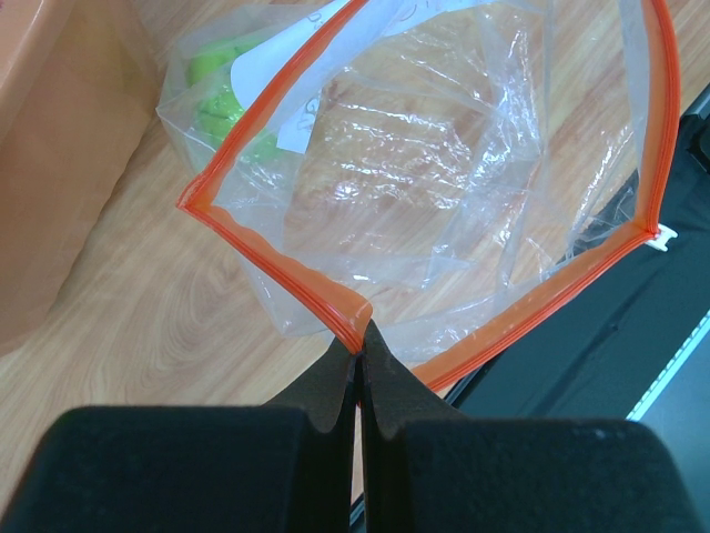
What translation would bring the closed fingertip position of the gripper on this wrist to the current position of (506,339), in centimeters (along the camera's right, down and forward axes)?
(5.7, 0.7, 1.8)

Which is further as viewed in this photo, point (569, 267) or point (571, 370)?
point (571, 370)

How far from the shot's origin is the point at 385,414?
7.2cm

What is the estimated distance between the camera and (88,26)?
0.146 meters

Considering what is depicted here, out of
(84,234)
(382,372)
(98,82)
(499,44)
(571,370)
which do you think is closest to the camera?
(382,372)

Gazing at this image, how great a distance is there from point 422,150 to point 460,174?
33 mm

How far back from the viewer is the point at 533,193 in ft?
1.049

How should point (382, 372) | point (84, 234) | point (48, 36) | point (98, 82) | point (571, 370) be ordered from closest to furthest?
point (382, 372) < point (48, 36) < point (98, 82) < point (84, 234) < point (571, 370)

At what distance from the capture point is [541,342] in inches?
12.81

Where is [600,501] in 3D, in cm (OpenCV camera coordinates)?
(1.6, 1.6, 2.9)

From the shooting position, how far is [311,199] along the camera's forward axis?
0.292 metres

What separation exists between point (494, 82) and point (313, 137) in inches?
5.39

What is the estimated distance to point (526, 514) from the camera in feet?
0.093

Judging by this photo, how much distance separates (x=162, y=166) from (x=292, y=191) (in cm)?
8.3

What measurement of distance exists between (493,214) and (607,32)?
0.164 metres

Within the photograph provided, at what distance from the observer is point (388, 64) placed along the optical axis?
0.295 m

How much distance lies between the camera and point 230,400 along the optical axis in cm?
29.1

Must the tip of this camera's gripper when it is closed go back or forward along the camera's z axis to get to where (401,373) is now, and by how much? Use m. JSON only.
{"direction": "back", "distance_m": 0.053}

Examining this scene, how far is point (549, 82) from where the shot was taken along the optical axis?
31.6 centimetres

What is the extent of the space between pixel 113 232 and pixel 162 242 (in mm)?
30

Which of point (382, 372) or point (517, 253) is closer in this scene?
point (382, 372)

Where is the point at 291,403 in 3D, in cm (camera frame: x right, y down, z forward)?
(-1.3, 2.4, 7.7)

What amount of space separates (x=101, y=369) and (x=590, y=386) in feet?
1.150

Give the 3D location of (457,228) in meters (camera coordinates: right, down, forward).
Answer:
(0.068, -0.030, 0.311)

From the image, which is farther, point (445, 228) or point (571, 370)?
point (571, 370)

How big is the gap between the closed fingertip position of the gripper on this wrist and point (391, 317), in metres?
0.160

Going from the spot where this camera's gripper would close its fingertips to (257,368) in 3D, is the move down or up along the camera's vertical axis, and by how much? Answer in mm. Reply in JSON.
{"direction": "down", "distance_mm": 46}
